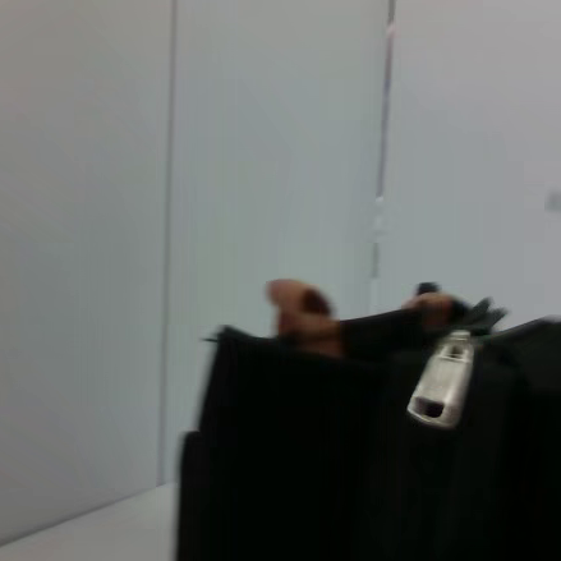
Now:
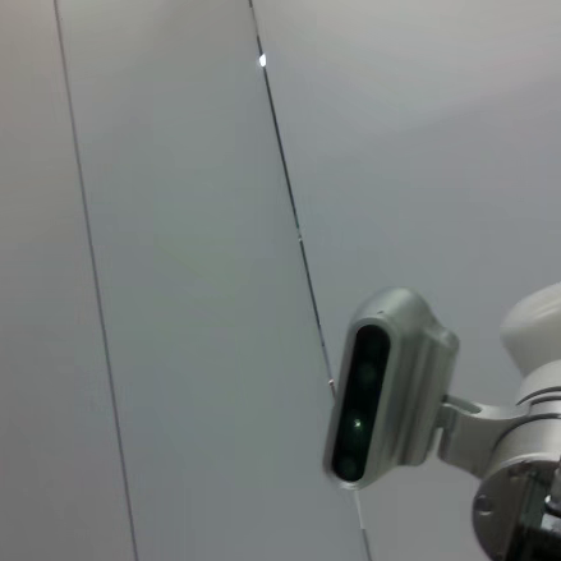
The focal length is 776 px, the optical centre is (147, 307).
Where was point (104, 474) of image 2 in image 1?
[152, 117]
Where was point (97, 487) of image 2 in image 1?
[144, 127]
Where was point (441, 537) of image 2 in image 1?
[449, 258]
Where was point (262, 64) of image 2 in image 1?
out of view
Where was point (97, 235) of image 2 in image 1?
out of view
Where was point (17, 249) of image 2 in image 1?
out of view
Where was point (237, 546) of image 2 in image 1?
[259, 221]
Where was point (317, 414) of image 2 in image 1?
[366, 120]
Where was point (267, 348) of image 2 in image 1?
[336, 37]
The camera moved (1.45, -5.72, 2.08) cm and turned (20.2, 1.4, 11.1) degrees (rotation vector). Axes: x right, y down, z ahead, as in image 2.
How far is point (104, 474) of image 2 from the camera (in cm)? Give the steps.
Match in image 1: (152, 117)
Lens distortion: small
With the camera's turn undone = (152, 117) rotated by (-20.2, -1.4, -11.1) degrees = (123, 397)
Disparity in y = 397 − 474 = -77 px
Pixels from centre = 397 − 307 = 90 px
Depth = (focal length × move down − pixels from centre × move ahead) ÷ disparity = (776 × (-5.72) − 90 × 2.08) ÷ (-77) = (-4438.72 − 187.2) ÷ (-77) = -4625.92 ÷ (-77) = 60.1 cm
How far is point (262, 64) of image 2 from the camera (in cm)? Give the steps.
Match in image 1: out of view, so can't triangulate
Depth by eye ≈ 100.0 cm
